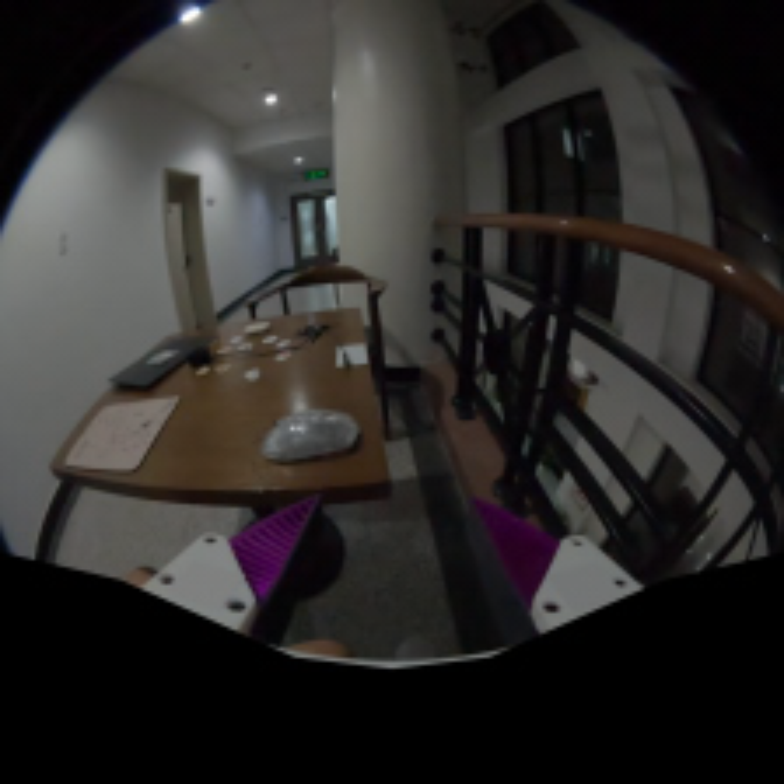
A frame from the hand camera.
> Once the picture is rotated 180 degrees, which would have the smaller top-origin y pixel value, the corridor or the grey computer mouse?
the grey computer mouse
> If the photo were a map with north at the top, would the corridor be south of the grey computer mouse?
no
> With 12 o'clock as straight ahead, which is closer to the direction of the corridor for a viewer in front of the camera looking back at it: 9 o'clock or 3 o'clock?
3 o'clock
